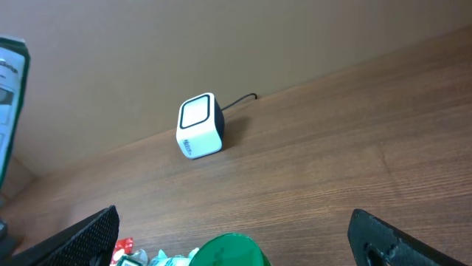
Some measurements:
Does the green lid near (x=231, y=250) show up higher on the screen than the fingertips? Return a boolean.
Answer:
false
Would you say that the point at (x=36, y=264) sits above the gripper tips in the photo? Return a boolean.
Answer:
false
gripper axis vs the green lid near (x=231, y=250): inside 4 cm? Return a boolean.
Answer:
false
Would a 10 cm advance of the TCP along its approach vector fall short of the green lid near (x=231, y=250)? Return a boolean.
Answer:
false
